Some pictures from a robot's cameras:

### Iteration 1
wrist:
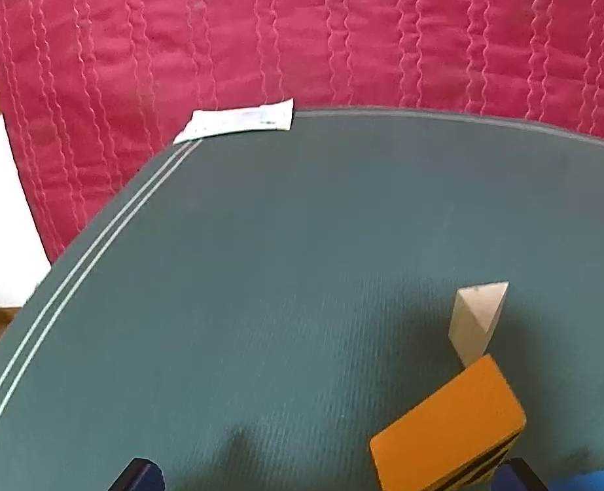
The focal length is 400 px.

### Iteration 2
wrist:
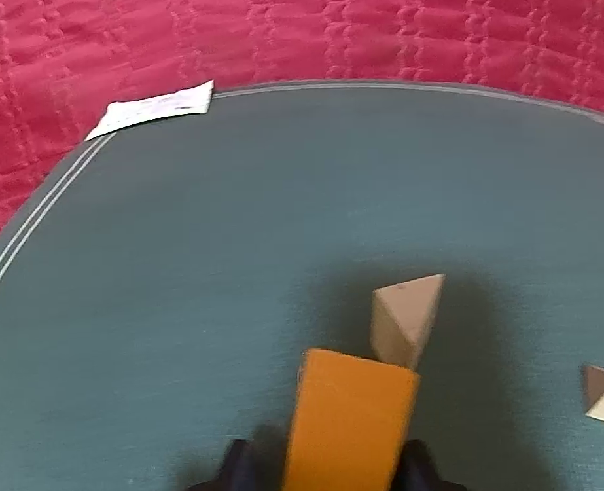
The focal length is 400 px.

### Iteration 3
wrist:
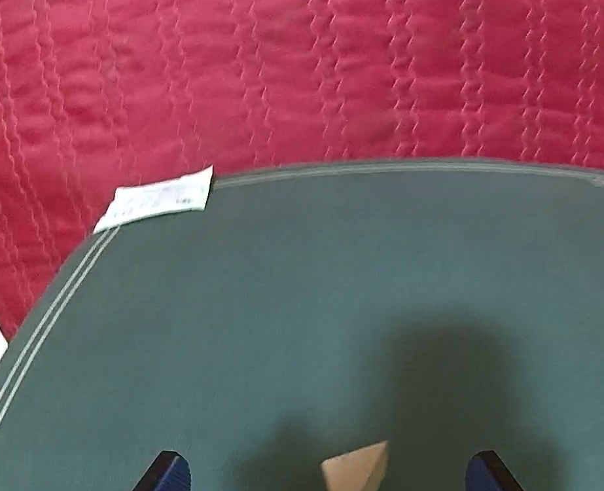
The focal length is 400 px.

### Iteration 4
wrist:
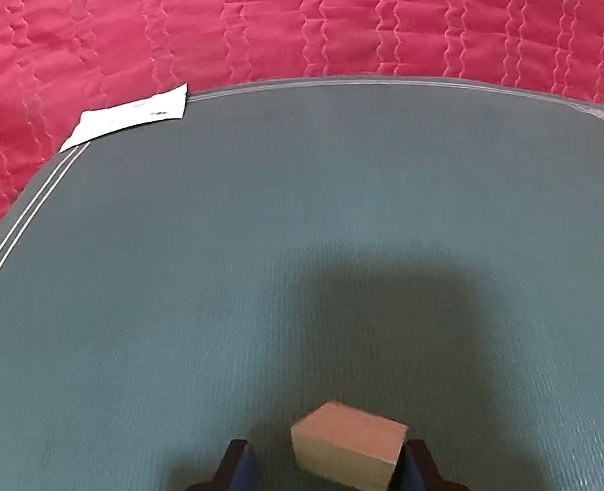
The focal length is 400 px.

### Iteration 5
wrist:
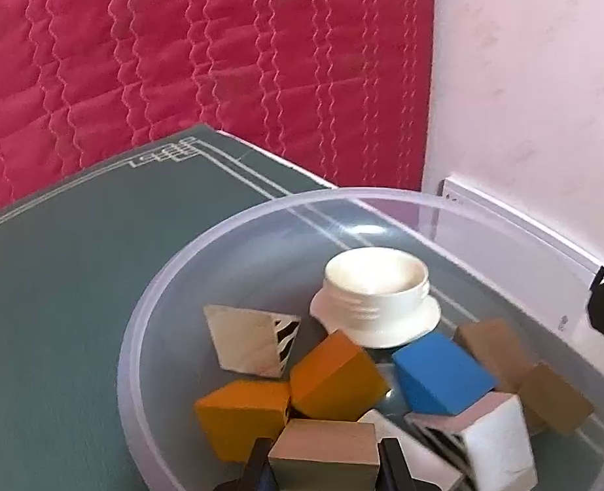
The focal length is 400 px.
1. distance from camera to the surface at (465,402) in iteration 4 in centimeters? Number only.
12.8
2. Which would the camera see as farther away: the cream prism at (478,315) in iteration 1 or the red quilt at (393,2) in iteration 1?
red quilt
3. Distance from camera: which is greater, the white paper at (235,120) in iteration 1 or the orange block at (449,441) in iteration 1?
white paper
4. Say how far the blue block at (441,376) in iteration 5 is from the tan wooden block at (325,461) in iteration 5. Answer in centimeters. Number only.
7.0
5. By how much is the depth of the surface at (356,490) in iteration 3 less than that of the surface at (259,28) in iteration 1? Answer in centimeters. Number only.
40.7
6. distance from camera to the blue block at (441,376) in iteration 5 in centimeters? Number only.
14.5
